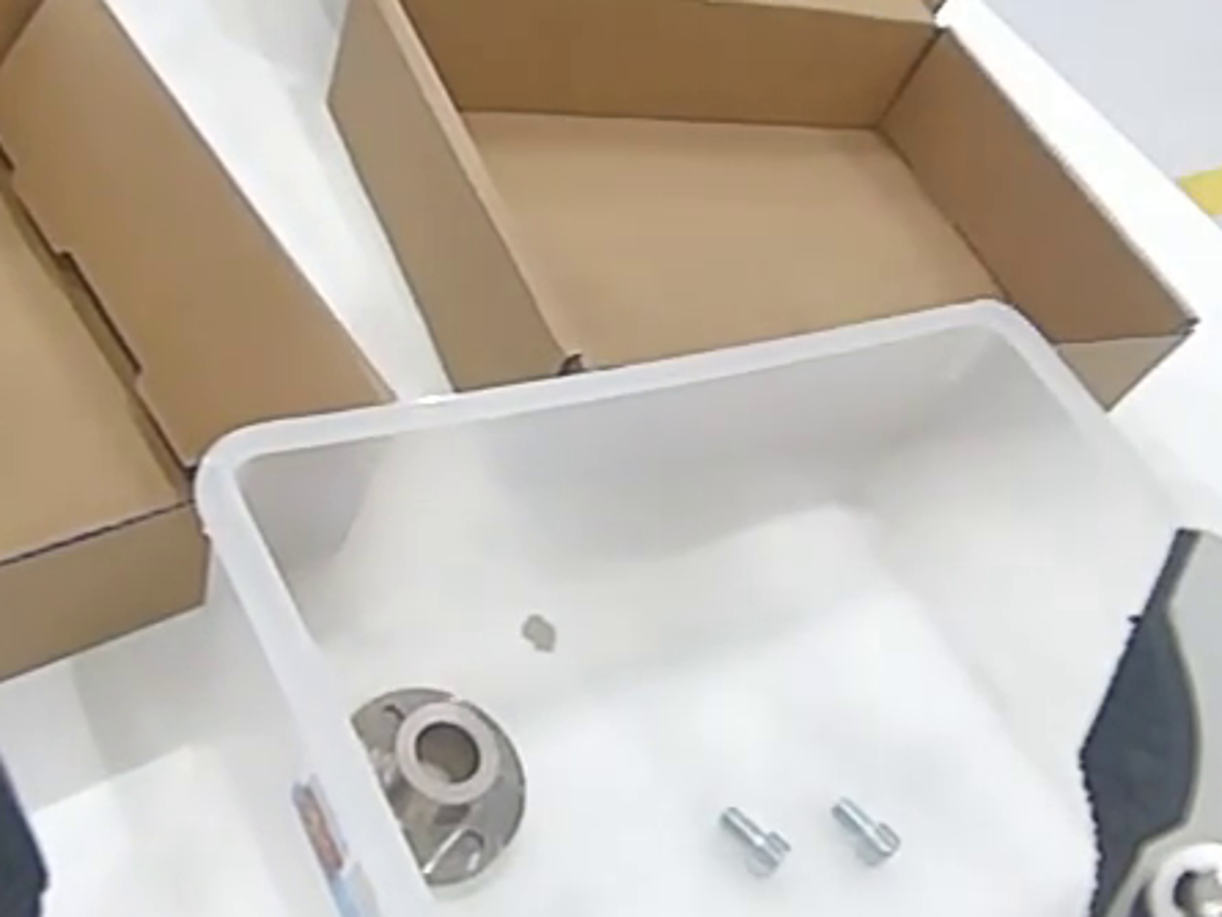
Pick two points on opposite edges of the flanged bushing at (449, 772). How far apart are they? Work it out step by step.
Physical size ≈ 5.4 cm
Edges: (412, 690), (491, 865)
Apparent size = √((491 - 412)² + (865 - 690)²) = 192 px
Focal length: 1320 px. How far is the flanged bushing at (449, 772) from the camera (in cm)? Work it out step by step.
Depth = focal length × physical size / apparent size = 1320 × 5.4 / 192 = 37.1 cm
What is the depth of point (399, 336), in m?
0.48
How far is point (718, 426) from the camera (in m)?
0.42
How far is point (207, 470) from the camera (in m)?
0.31
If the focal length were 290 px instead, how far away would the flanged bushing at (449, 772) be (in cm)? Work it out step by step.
Depth = focal length × physical size / apparent size = 290 × 5.4 / 192 = 8.2 cm
